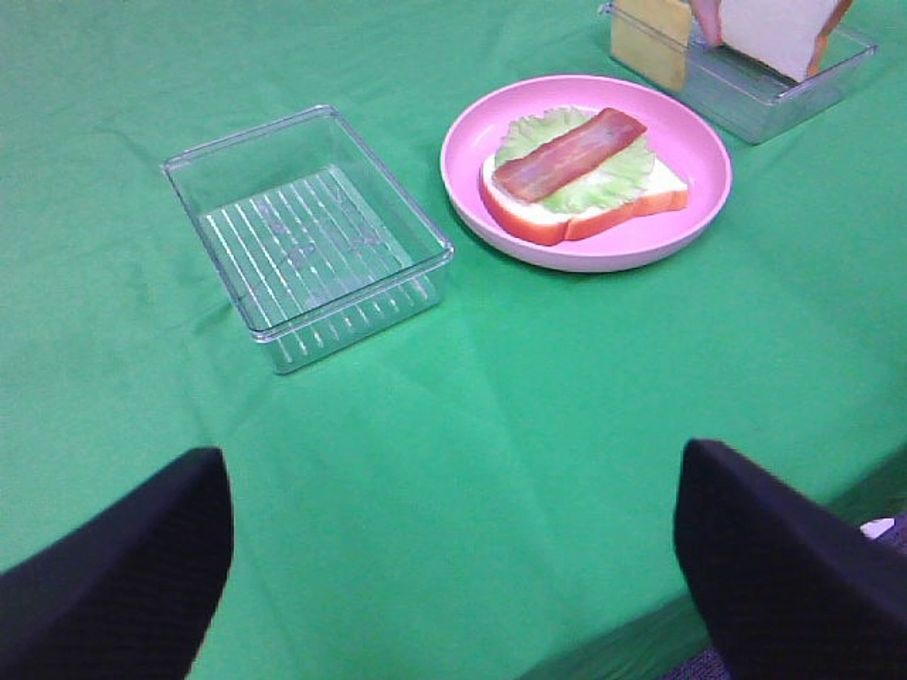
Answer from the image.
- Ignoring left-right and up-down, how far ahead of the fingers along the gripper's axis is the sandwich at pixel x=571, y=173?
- 16.0 inches
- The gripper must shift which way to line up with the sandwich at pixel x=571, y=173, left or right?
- right
